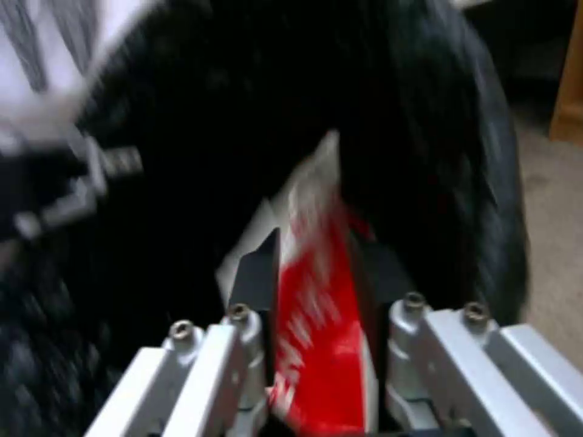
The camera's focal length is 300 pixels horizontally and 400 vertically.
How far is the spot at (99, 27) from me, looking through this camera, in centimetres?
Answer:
~35.0 centimetres
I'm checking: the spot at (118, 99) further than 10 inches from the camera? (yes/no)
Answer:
no
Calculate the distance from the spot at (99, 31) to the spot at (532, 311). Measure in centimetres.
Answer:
~66.4 centimetres
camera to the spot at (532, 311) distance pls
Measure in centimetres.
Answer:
~45.5 centimetres
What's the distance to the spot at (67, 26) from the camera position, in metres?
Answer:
~0.339 metres
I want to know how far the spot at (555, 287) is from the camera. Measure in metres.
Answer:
~0.479 metres
